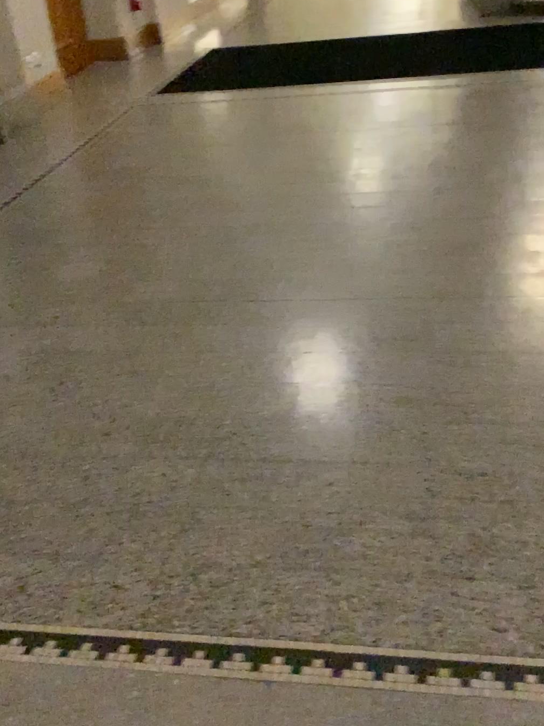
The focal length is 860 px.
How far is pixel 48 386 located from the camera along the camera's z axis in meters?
2.79

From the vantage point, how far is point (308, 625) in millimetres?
1809

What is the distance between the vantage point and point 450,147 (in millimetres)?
4665

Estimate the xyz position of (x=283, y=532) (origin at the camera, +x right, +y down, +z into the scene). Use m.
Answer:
(0.03, 0.40, 2.08)

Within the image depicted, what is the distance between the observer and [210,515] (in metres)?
2.16

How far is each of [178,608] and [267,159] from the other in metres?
3.37

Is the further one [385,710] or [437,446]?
[437,446]

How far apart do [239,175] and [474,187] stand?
4.16 ft

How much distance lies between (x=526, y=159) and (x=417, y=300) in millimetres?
1718

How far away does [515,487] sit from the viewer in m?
2.14

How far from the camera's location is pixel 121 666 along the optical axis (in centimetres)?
177

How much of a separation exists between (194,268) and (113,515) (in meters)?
1.55

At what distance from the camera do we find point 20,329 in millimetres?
3174

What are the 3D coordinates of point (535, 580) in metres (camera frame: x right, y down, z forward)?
(0.56, 0.46, 1.86)

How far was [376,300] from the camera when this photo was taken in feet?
10.2

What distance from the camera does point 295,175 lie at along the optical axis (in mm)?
4503

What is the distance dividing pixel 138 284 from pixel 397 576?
1898 millimetres

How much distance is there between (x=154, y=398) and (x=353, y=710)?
1.27 m

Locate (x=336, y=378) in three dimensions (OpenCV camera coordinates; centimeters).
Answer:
(20, 5, 267)

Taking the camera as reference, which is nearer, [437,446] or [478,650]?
[478,650]
